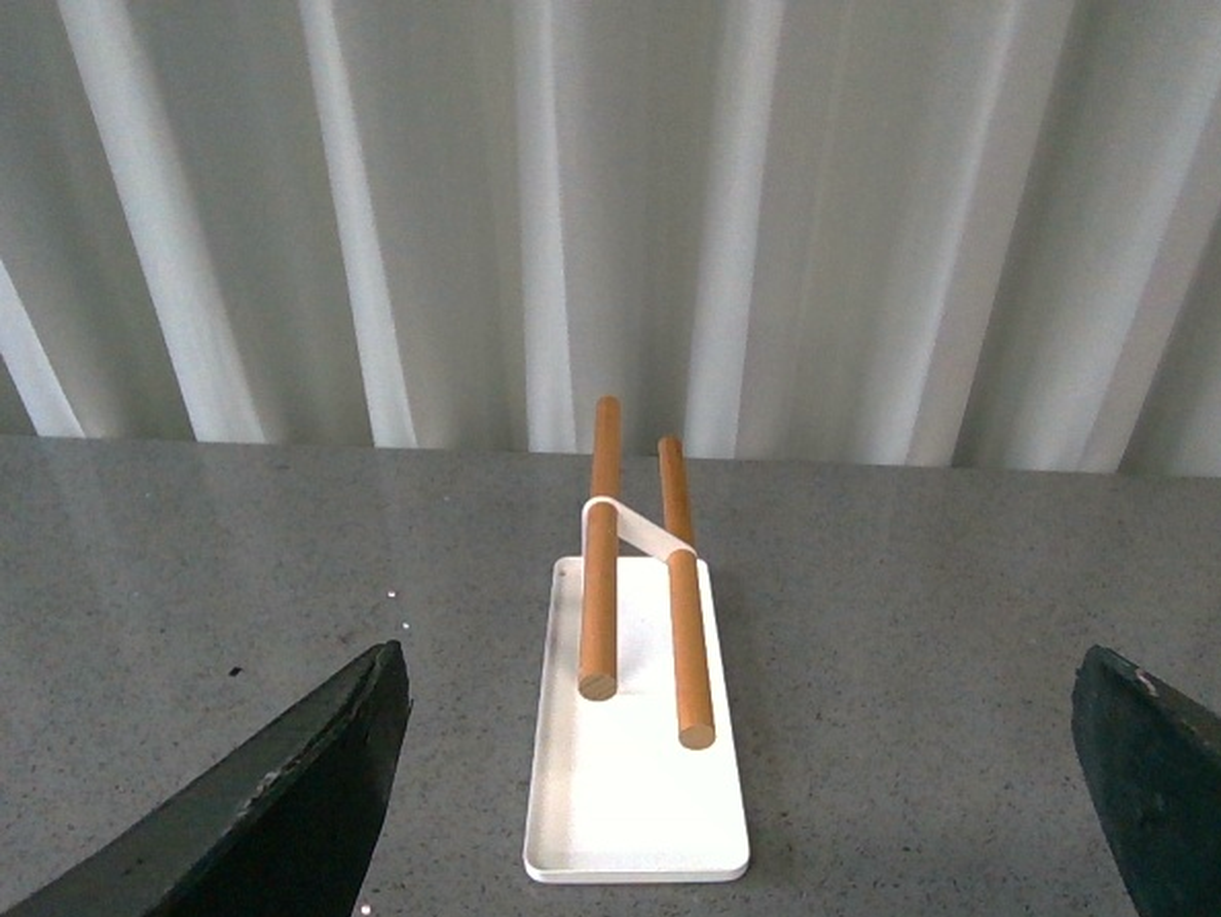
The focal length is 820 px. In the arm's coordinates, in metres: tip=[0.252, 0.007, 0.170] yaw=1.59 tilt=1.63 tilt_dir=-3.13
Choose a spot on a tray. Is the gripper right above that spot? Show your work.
Tray: pixel (625, 792)
Going straight down, the gripper lands: below the image
Gap right in the image ~ -0.017 m
Gap up in the image ~ 0.228 m
Image right, in the arm's axes = (cos(yaw), sin(yaw)) = (cos(1.59), sin(1.59)) = (-0.019, 1.000)
Image up, in the arm's axes = (-sin(yaw), cos(yaw)) = (-1.000, -0.019)
Move = gap right * image right + gap up * image up = -0.017 * (-0.019, 1.000) + 0.228 * (-1.000, -0.019) = (-0.228, -0.021) m
Goal = tip + move = (0.252, 0.007) + (-0.228, -0.021) = (0.024, -0.014) m
Distance to move = sqrt((-0.228)**2 + (-0.021)**2) = 0.229 m
Lined up (within 0.02 m)? 0.229 >= 0.02, so no
